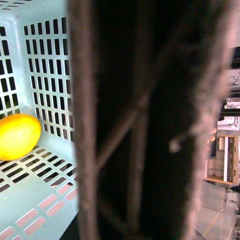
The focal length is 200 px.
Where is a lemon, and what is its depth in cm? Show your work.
Pixel: (14, 135)
Opposite edges: (11, 115), (18, 159)
Apparent size = √((18 − 11)² + (159 − 115)²) = 45 px
Physical size ≈ 6.8 cm
Depth = focal length × physical size ÷ apparent size = 200 × 6.8 ÷ 45 = 30.2 cm
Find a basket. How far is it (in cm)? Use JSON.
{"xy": [32, 200], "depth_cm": 25.6}
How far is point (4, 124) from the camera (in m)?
0.284
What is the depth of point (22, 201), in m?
0.254
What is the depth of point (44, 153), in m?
0.347
